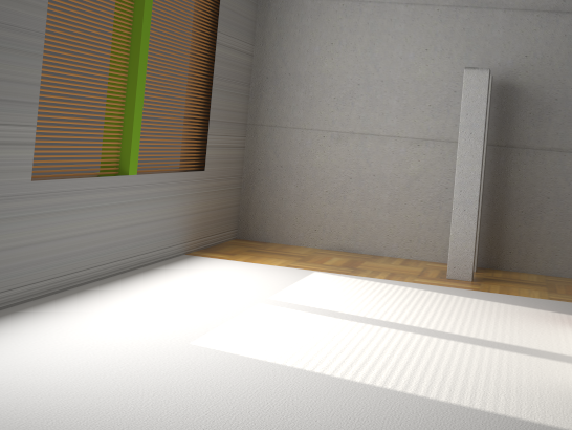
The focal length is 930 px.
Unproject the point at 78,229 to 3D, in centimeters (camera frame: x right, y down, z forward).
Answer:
(-125, 8, 564)

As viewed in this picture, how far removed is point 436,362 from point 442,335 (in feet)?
2.20

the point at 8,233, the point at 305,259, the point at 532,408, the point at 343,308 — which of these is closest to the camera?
the point at 532,408

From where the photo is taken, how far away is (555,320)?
19.7ft

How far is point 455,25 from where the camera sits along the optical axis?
8.20 meters

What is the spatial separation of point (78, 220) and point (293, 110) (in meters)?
3.42

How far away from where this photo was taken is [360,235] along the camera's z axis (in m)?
8.54

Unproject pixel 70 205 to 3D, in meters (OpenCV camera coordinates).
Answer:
(-1.27, -0.06, 5.51)

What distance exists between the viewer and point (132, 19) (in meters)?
6.18

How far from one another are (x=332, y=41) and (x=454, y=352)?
4.34 m

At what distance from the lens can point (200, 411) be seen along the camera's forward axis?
352cm

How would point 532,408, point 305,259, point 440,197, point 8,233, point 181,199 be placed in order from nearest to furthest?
point 532,408 < point 8,233 < point 181,199 < point 305,259 < point 440,197

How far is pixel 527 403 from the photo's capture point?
4004 millimetres

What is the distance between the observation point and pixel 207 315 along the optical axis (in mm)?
5243

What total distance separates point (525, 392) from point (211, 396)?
143 cm

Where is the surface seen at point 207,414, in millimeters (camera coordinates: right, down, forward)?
(-283, 721, 3485)

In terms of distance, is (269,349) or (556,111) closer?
(269,349)

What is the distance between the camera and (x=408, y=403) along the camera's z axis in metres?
3.85

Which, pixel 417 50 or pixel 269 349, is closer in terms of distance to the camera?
pixel 269 349

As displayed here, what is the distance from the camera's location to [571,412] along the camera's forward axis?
392cm

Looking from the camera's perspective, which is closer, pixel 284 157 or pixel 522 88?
pixel 522 88

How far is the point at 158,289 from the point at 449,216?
337 cm

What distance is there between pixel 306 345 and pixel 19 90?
1967 millimetres
